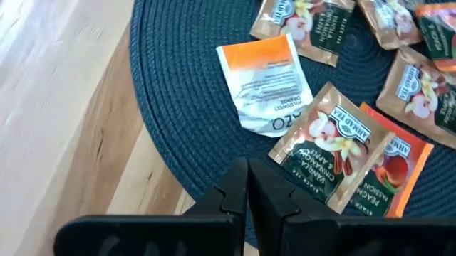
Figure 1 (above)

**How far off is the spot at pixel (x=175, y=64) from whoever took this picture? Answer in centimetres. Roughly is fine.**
18 centimeters.

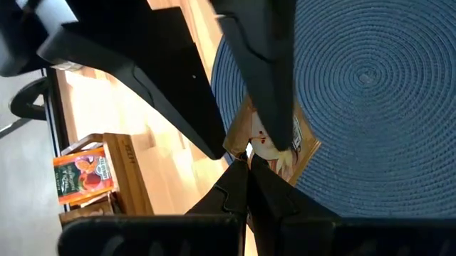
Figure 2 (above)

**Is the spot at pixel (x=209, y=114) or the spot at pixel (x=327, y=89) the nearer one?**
The spot at pixel (x=209, y=114).

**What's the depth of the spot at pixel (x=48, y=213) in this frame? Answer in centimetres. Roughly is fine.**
171 centimeters.

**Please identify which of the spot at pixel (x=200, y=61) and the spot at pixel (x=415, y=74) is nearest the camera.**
The spot at pixel (x=200, y=61).

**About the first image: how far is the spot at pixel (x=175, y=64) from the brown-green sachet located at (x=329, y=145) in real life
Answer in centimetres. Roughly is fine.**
13 centimeters.

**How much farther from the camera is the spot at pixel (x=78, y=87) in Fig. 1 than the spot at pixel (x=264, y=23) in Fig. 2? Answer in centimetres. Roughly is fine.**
11 centimeters.

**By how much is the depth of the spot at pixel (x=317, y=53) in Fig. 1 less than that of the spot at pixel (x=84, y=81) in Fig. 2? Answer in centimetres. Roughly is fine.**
23 centimeters.

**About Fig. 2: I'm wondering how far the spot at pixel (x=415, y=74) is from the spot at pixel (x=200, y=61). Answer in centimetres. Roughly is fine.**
24 centimeters.

